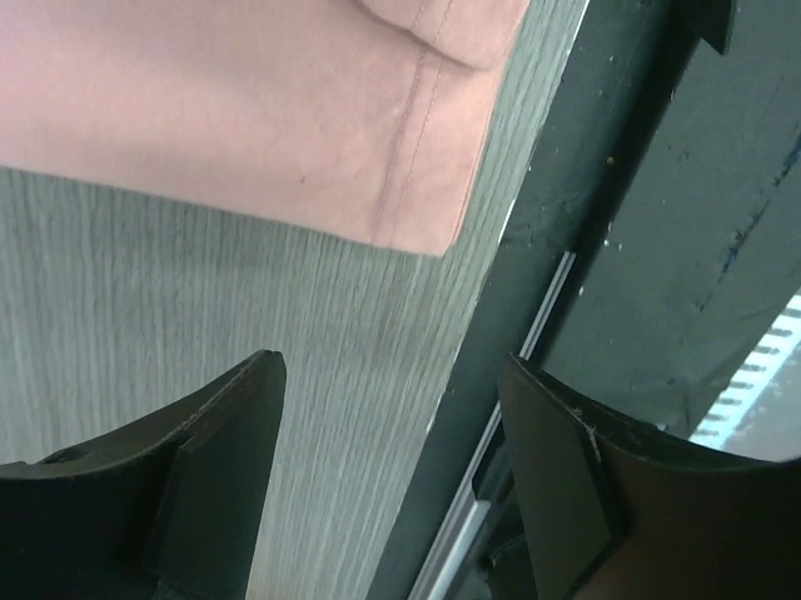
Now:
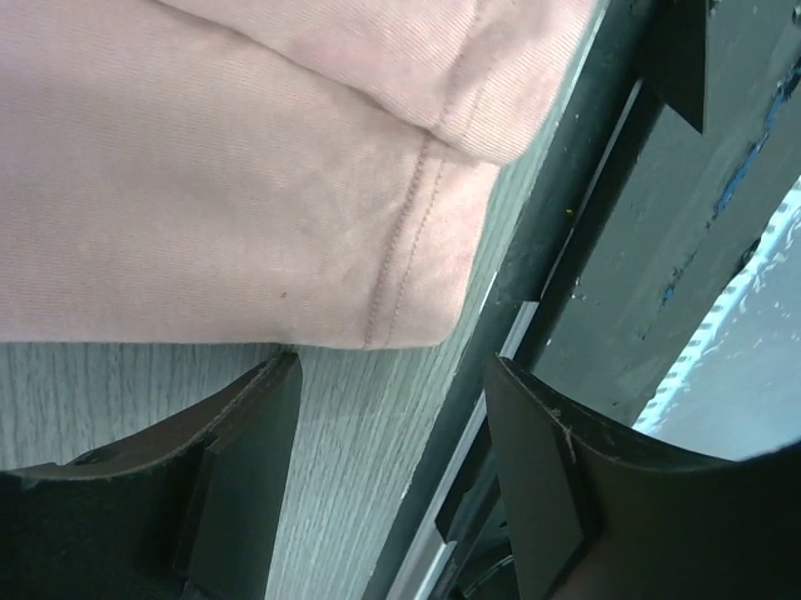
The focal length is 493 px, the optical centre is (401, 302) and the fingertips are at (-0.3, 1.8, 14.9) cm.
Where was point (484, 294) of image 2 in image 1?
[503, 223]
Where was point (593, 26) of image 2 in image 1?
out of view
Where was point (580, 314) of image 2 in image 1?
[616, 265]
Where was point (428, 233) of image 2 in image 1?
[429, 139]
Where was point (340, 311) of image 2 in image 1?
[351, 204]
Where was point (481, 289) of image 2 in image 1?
[498, 216]
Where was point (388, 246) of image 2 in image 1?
[393, 149]
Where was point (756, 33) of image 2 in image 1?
out of view
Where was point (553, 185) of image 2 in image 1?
[590, 131]
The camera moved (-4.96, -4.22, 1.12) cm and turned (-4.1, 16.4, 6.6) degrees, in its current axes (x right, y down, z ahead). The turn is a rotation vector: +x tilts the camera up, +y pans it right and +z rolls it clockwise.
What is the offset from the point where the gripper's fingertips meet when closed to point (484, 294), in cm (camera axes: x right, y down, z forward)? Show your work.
In image 1: (503, 223)
Lens distortion: small
Without the rotation = (503, 223) rotated by (4.1, -16.4, -6.6) degrees = (349, 185)
Shift in x = 349 − 484 = -135 px
Pixels from centre = 349 − 401 = -52 px
Depth = (focal length × move right − pixels from centre × move ahead) / shift = (493 × (-4.96) − (-52) × 1.12) / (-135) = (-2445.28 − (-58.24)) / (-135) = -2387.04 / (-135) = 17.7 cm
Right of the camera = (x − centre x) × depth / focal length = (484 − 401) × 17.7 / 493 = 3.0 cm
Down from the camera = (y − centre y) × depth / focal length = (294 − 302) × 17.7 / 493 = -0.3 cm
Offset = (right, down, depth) − fingertips = (3.0, -0.3, 17.7) − (-0.3, 1.8, 14.9) = (3.3, -2.1, 2.8) cm
Is that point where the fingertips would close? no
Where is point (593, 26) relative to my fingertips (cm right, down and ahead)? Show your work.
In image 1: out of view, so can't triangulate
Depth by eye ≈ 13.5 cm
Right of the camera = (x − centre x) × depth / focal length = (593 − 401) × 13.5 / 493 = 5.3 cm
Down from the camera = (y − centre y) × depth / focal length = (26 − 302) × 13.5 / 493 = -7.6 cm
Offset = (right, down, depth) − fingertips = (5.3, -7.6, 13.5) − (-0.3, 1.8, 14.9) = (5.6, -9.4, -1.4) cm
Is that point where the fingertips would close? no
